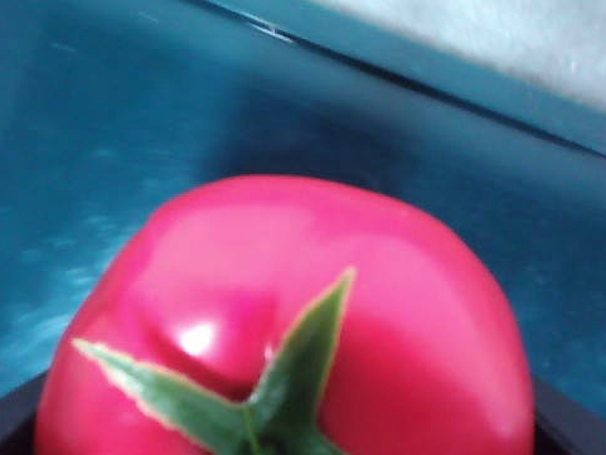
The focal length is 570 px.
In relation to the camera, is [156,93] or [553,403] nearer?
[553,403]

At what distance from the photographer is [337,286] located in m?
0.084

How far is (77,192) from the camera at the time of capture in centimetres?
15.8

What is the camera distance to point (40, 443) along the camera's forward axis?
0.079 m

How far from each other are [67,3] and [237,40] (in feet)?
0.162

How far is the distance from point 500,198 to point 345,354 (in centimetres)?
9.1

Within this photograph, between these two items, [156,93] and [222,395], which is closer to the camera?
[222,395]

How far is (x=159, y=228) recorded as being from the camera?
93mm

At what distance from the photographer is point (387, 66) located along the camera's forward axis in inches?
6.10

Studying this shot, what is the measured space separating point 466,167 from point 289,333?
0.307 ft

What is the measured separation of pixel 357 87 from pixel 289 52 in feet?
0.069

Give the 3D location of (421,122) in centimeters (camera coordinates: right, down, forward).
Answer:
(3.2, -2.8, 15.5)

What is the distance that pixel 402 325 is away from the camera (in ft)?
0.272

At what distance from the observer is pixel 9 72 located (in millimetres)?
158

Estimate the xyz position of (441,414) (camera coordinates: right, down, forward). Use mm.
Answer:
(19, 26, 80)

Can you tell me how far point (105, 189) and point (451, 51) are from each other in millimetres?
103

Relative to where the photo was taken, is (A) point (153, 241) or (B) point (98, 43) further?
(B) point (98, 43)

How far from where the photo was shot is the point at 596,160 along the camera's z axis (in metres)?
0.154

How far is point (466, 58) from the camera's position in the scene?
0.511 ft

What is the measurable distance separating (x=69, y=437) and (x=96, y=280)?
8.2 centimetres

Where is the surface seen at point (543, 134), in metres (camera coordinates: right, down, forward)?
(0.064, -0.025, 0.154)
